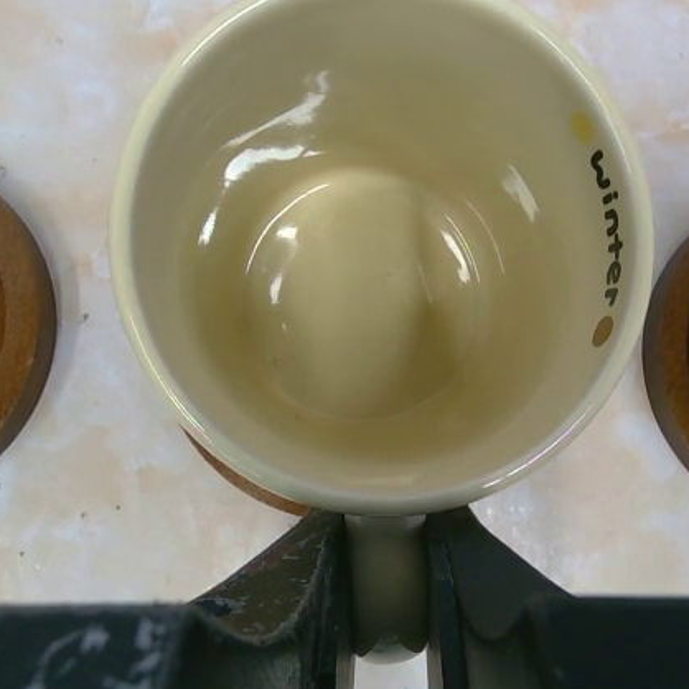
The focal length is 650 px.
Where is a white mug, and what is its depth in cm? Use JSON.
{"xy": [383, 215], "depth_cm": 14.6}
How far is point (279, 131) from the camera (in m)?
0.126
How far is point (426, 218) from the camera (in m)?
0.146
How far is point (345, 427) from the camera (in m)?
0.140
